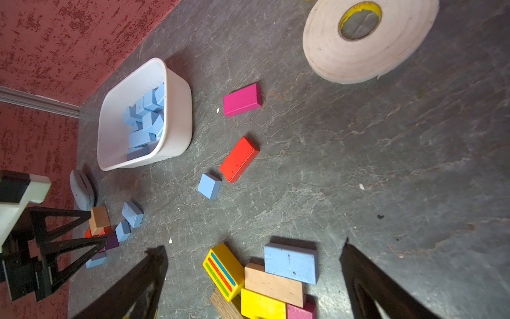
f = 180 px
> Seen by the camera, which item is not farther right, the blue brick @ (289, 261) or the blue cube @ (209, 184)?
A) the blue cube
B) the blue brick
A)
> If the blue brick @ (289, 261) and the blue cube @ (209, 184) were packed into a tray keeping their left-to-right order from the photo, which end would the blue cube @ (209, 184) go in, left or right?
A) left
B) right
A)
